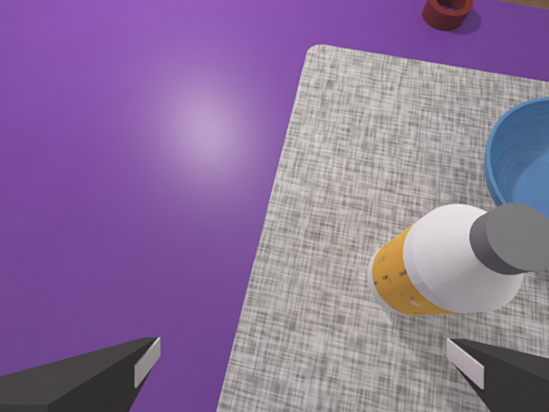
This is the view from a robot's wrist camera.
What depth does the camera see the bottle at [460, 260] at?
Options: 15.5 cm | 8.8 cm | 27.4 cm
=> 15.5 cm
I'd like the distance from the camera to the spot at [346, 22].
Options: 79.1 cm | 7.8 cm | 36.6 cm | 16.9 cm
=> 36.6 cm
Between the spot at [68, 85] and the bottle at [460, 260], how far is it?
Options: 39.2 cm | 25.2 cm
=> 39.2 cm
Answer this for the image: the spot at [76, 147] closer to the camera than the spot at [0, 358]?
Options: Yes | No
=> No
Guess how far the spot at [68, 85] is from the lens.
Options: 50.3 cm | 74.5 cm | 110.3 cm | 34.0 cm
=> 34.0 cm
